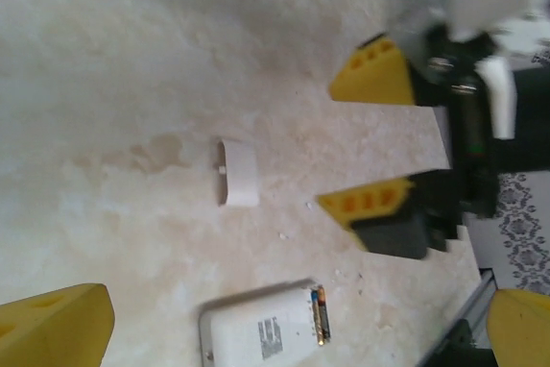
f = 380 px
tcp to the batteries at pixel (322, 315) along the approach axis, how far
A) 166 mm
B) 282 mm
C) 478 mm
A
Relative to the hand, does the batteries at pixel (322, 315) fall on the left or right?
A) right
B) left
A
